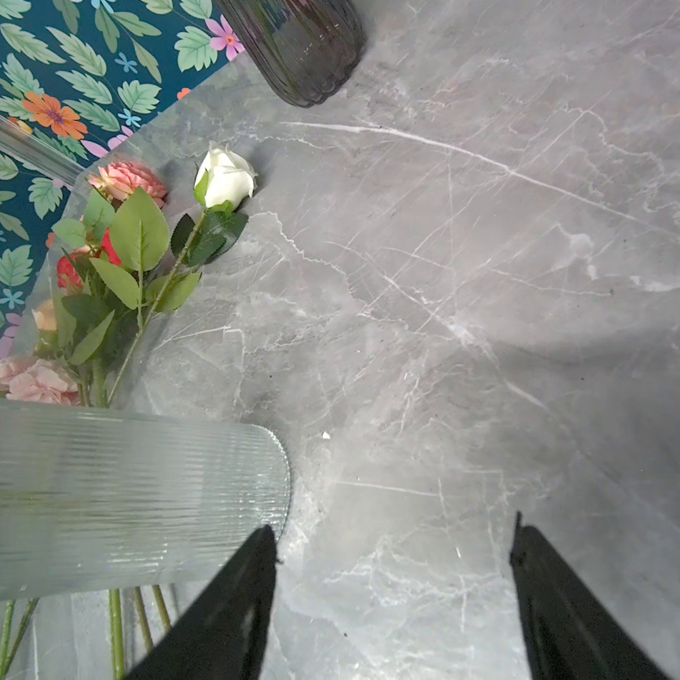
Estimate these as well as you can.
Operator: Sweeping sideways from the photo's centre, which direction gets you to the white rose near (232, 175) before you hit the edge, right or left?
Robot: left
Operator: If the wrist camera were remounted upside down, on which side of the white rose near (232, 175) would the gripper show up in its photos, left or right?
Robot: left
